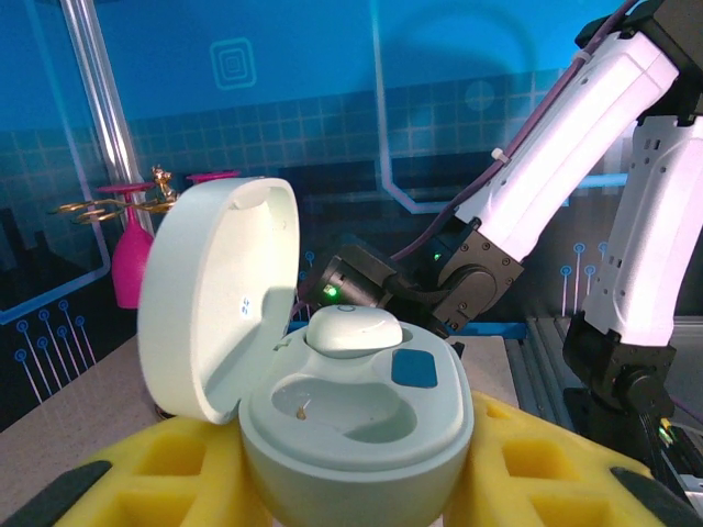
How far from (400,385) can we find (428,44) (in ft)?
2.241

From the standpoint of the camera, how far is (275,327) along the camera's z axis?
9.7 cm

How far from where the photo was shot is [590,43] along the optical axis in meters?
0.333

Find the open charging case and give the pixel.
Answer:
(352, 439)

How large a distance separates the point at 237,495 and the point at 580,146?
34.6cm

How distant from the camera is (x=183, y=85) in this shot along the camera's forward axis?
75.0 centimetres

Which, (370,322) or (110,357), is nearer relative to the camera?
(370,322)

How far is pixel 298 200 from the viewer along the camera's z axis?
2.539 feet

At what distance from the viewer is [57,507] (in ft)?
0.168

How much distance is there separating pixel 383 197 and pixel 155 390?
27.34 inches

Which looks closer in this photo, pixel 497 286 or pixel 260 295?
pixel 260 295

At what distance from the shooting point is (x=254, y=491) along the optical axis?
0.069 meters

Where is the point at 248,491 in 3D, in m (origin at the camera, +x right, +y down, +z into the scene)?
(-0.016, 0.036, 0.067)

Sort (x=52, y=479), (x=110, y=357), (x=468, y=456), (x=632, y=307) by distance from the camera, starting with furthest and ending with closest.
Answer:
1. (x=110, y=357)
2. (x=52, y=479)
3. (x=632, y=307)
4. (x=468, y=456)

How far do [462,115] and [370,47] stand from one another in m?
0.180

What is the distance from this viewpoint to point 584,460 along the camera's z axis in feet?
0.205

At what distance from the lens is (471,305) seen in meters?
0.331

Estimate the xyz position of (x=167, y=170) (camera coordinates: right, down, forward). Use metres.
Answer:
(-0.351, -0.176, 0.812)
